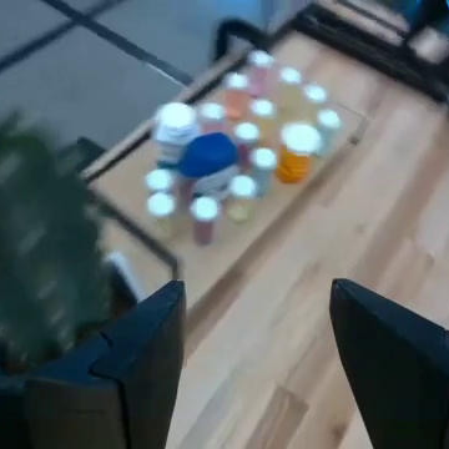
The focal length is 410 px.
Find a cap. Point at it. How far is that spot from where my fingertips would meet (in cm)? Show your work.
Where the fingertips would meet: pixel (258, 299), depth ≈ 11.0 cm
Cap: pixel (301, 137), depth ≈ 47.1 cm
Forward = object depth - fingertip depth = 47.1 - 11.0 = 36.1 cm
Right of the fingertips ≈ 8.3 cm
Down from the fingertips ≈ -12.5 cm
Total distance = √(forward² + right² + down²) = √(36.1² + 8.3² + (-12.5)²) = 39.1 cm
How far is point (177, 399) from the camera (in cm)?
41.8
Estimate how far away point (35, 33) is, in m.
1.990
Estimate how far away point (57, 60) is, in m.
1.904
